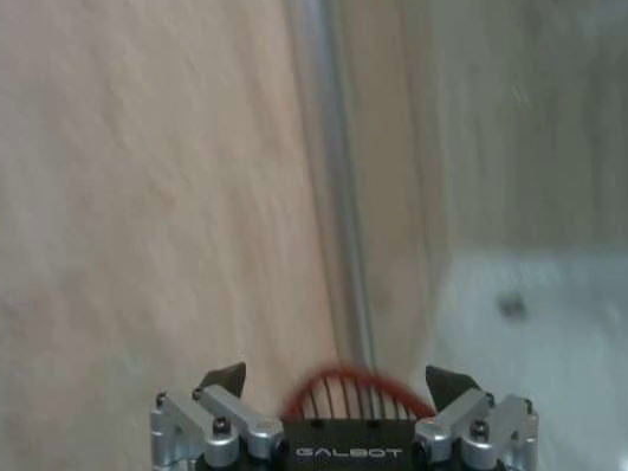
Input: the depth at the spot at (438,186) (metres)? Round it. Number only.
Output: 0.44
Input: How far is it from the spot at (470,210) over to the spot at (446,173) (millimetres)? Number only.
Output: 41
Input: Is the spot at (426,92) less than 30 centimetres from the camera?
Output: No.
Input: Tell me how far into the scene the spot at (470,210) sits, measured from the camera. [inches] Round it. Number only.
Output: 17
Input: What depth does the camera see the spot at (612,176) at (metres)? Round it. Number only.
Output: 0.36
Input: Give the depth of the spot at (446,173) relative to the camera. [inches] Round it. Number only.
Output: 17
